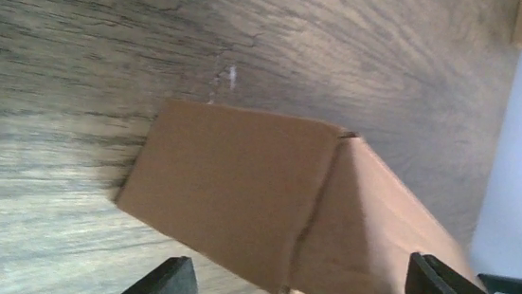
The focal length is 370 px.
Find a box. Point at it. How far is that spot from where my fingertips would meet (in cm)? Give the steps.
Where the fingertips would meet: at (301, 277), depth ≈ 9.5 cm
Box: at (288, 200), depth ≈ 10.5 cm
Forward = object depth - fingertip depth = 10.5 - 9.5 = 1.0 cm
Right of the fingertips ≈ -0.4 cm
Down from the fingertips ≈ -1.8 cm
Distance = sqrt(forward^2 + right^2 + down^2) = sqrt(1.0^2 + (-0.4)^2 + (-1.8)^2) = 2.1 cm
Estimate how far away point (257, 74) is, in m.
0.196
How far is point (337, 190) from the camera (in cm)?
10.0
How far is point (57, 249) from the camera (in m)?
0.139
